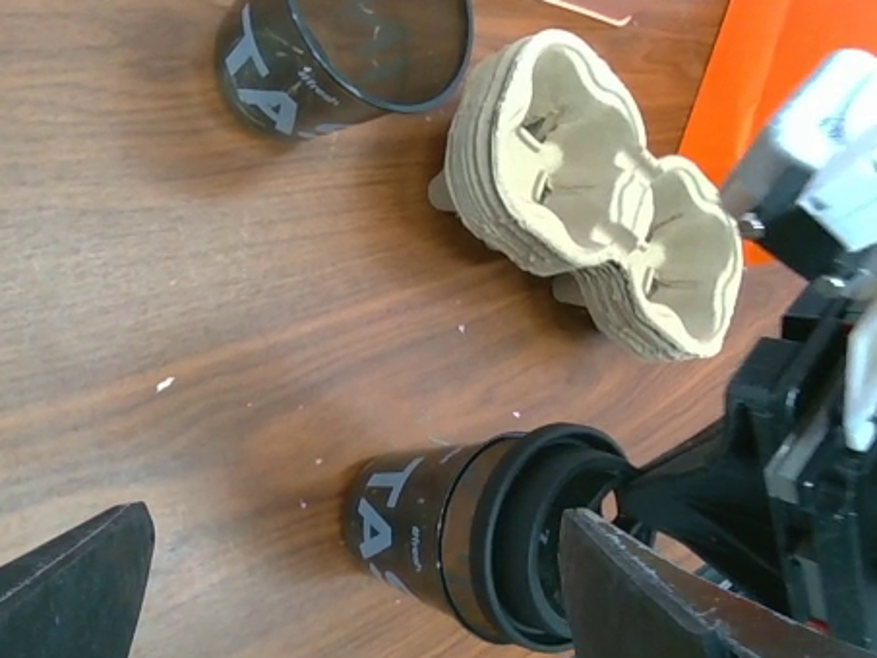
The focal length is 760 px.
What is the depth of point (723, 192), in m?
0.165
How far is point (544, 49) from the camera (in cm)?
36.1
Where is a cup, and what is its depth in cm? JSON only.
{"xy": [345, 31], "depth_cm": 34.8}
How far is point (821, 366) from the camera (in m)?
0.185
